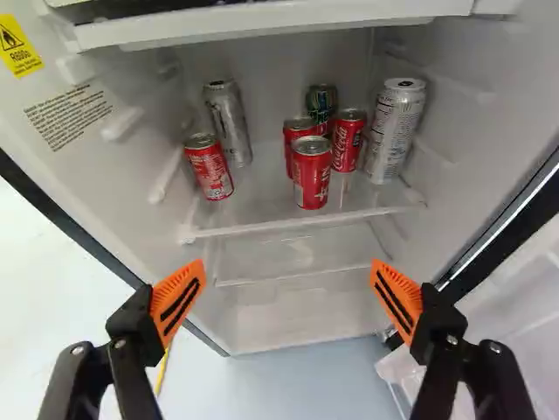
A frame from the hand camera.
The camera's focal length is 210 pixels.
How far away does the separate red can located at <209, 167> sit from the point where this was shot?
32.8 cm.
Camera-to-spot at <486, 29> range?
20.1 cm.
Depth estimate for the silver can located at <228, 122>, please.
37.2 cm.
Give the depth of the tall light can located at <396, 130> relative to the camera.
30.5 cm.
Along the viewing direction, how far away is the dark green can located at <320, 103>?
41.0 cm.
